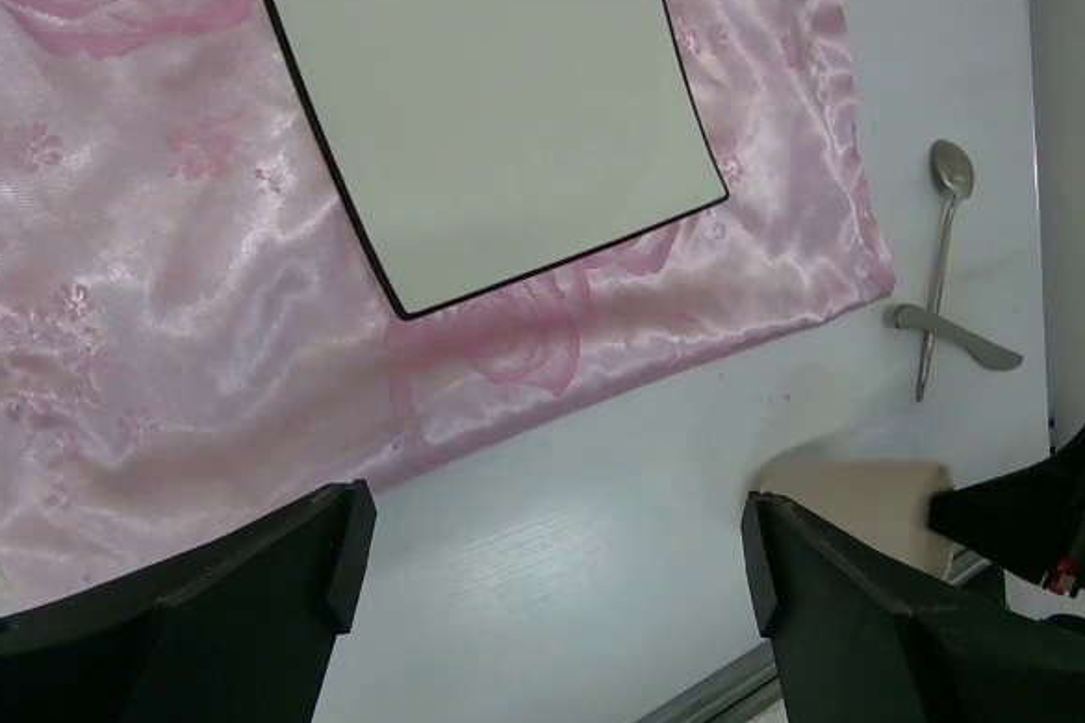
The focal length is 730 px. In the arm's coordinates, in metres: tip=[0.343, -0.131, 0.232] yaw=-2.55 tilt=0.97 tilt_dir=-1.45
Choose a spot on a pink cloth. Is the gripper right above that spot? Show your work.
Pink cloth: at (201, 356)
Where the gripper would land: (311, 439)
Gap right in the image ≈ -0.043 m
Gap up in the image ≈ 0.036 m
Image right, in the arm's axes = (cos(yaw), sin(yaw)) = (cos(-2.55), sin(-2.55)) = (-0.830, -0.558)
Image up, in the arm's axes = (-sin(yaw), cos(yaw)) = (0.558, -0.830)
Move = gap right · image right + gap up · image up = -0.043 · (-0.830, -0.558) + 0.036 · (0.558, -0.830) = (0.056, -0.006) m
New position = tip + move = (0.343, -0.131) + (0.056, -0.006) = (0.399, -0.137) m
Distance to move = √(0.056² + (-0.006)²) = 0.056 m
Lined up (within 0.02 m)? 0.056 ≥ 0.02, so no
